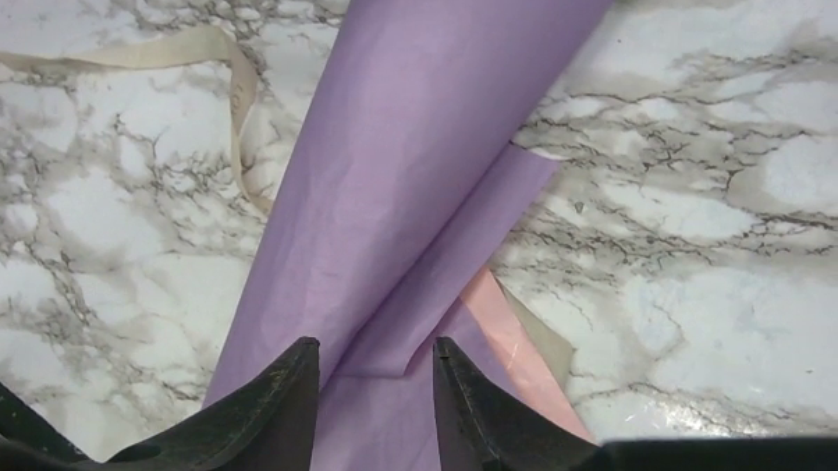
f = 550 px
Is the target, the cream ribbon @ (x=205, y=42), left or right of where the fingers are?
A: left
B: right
A
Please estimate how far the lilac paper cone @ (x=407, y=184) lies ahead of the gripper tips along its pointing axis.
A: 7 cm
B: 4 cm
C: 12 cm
C
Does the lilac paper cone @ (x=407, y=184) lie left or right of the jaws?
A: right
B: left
A
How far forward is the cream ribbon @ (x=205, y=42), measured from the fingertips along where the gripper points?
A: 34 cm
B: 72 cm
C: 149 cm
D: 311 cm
A
